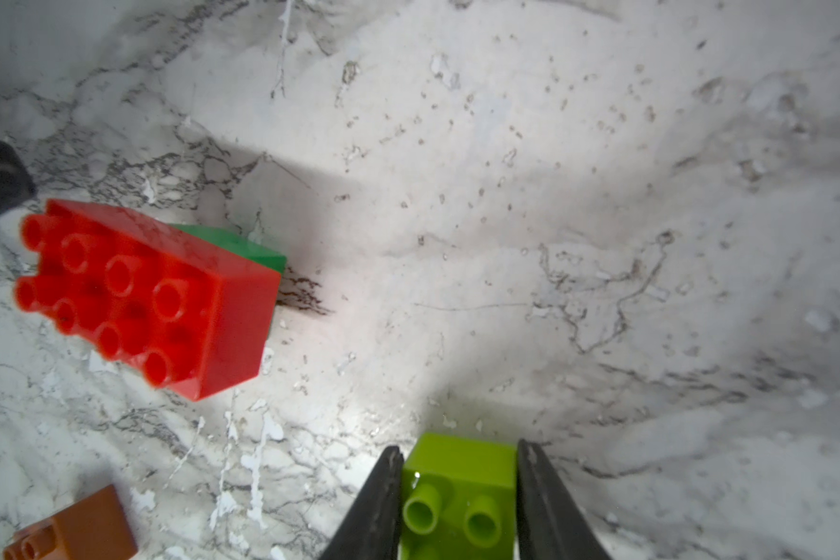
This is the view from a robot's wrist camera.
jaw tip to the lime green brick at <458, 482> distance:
17 millimeters.
